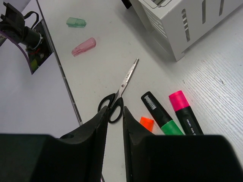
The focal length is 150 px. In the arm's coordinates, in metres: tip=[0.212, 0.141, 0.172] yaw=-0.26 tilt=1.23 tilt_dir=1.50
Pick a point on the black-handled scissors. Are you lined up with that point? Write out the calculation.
Black-handled scissors: pixel (118, 96)
Spot straight below the gripper: (156, 123)
Error right in the image ≈ -0.085 m
Error up in the image ≈ 0.064 m
Image right, in the arm's axes = (cos(yaw), sin(yaw)) = (cos(-0.26), sin(-0.26)) = (0.966, -0.257)
Image up, in the arm's axes = (-sin(yaw), cos(yaw)) = (0.257, 0.966)
Move = error right × image right + error up × image up = -0.085 × (0.966, -0.257) + 0.064 × (0.257, 0.966) = (-0.066, 0.084) m
Target = tip + move = (0.212, 0.141) + (-0.066, 0.084) = (0.146, 0.225) m
Distance to move = √((-0.066)² + 0.084²) = 0.107 m
Lined up (within 0.02 m)? 0.107 ≥ 0.02, so no
